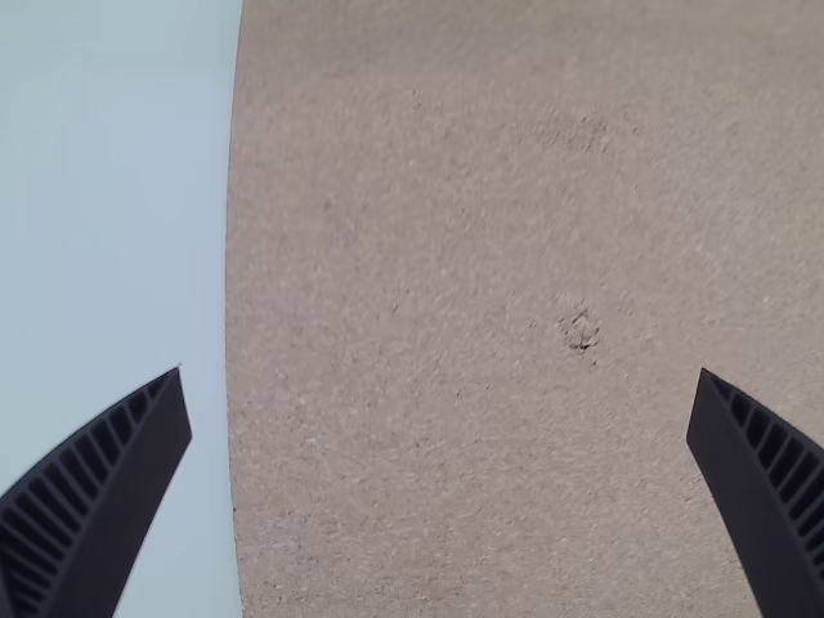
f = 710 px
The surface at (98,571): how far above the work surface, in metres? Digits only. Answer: 0.143
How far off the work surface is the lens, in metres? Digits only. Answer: 0.232
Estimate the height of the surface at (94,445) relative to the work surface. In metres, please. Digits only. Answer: 0.135
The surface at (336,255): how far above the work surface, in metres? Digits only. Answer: 0.000
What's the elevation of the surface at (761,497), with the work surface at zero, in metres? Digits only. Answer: 0.134
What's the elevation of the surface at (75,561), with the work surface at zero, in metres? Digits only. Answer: 0.150
